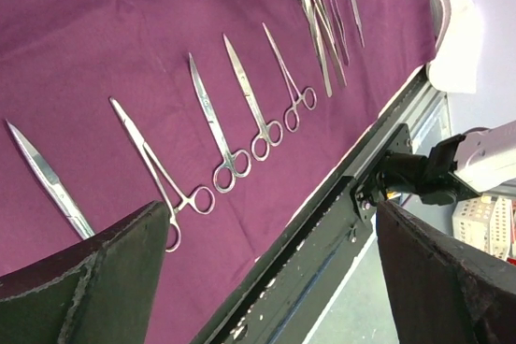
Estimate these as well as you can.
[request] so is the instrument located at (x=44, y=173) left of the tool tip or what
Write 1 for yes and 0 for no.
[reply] 1
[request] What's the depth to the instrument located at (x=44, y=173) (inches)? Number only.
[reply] 10.6
